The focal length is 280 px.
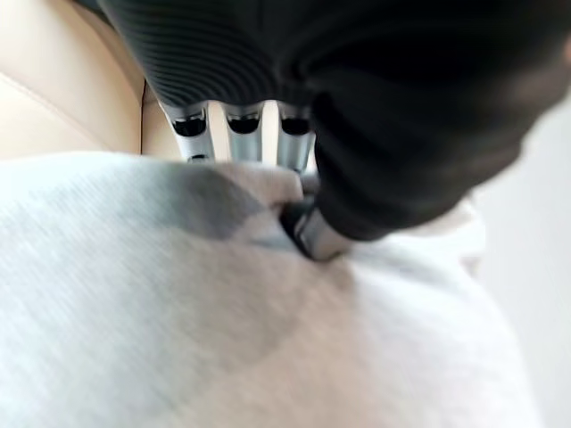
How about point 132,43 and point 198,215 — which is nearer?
point 132,43

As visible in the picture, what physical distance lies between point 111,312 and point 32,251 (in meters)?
0.036

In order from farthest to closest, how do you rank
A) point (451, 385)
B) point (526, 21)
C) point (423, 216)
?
point (451, 385) > point (423, 216) > point (526, 21)

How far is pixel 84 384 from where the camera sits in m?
0.077

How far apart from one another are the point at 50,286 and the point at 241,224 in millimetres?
70

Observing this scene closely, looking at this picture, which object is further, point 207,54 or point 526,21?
point 207,54

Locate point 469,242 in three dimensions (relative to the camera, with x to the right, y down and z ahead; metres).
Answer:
(0.083, 0.005, 0.131)

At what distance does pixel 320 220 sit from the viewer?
0.087 metres

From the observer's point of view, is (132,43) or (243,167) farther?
(243,167)

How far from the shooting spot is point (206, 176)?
0.105 m

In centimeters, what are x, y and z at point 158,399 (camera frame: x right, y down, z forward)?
(-3.8, 4.8, 8.0)

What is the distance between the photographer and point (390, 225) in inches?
2.65

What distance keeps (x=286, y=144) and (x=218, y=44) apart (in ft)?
0.215

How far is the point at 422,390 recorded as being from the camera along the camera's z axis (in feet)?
0.301

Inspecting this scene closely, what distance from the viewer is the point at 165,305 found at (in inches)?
3.84

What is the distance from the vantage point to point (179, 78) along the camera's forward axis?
0.081m

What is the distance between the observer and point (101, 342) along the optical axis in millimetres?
93

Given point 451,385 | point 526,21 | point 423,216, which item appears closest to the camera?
point 526,21

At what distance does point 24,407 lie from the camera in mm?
79

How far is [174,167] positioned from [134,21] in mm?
51

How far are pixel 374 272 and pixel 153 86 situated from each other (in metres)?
0.101

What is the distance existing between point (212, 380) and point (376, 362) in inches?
2.22

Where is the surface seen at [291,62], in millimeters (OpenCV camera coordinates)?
(0, -33, 56)
